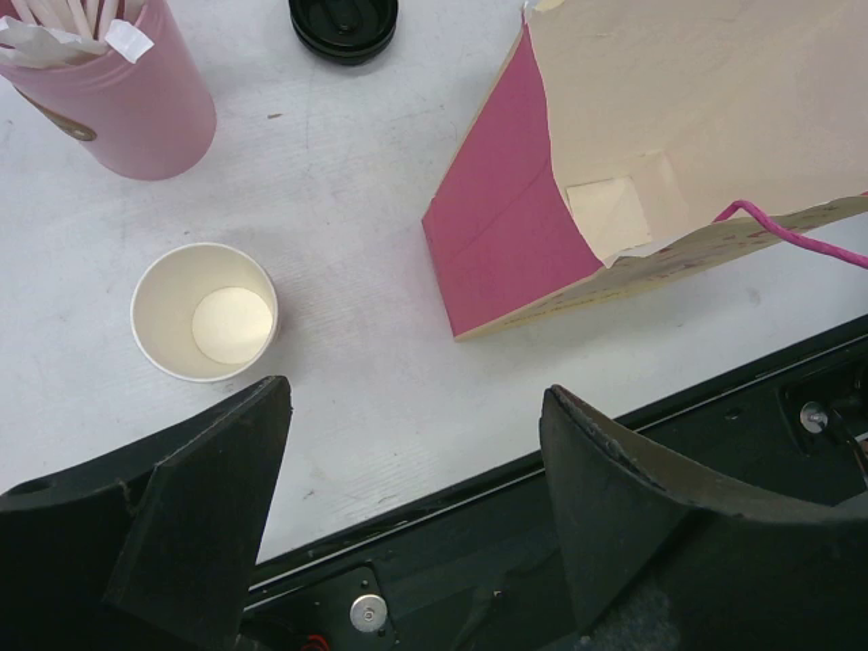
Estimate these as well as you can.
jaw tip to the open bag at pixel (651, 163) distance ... 41.0 centimeters
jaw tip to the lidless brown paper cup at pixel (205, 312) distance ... 30.9 centimeters
